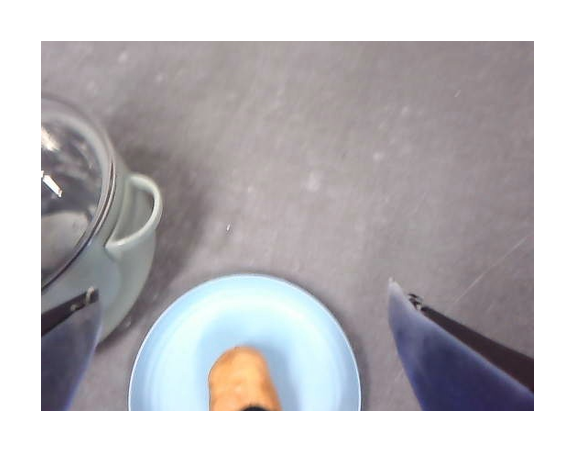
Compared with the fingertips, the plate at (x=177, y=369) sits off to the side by 0.07 metres to the left.
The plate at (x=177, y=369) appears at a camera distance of 0.39 metres.
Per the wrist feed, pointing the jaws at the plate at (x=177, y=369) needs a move down.
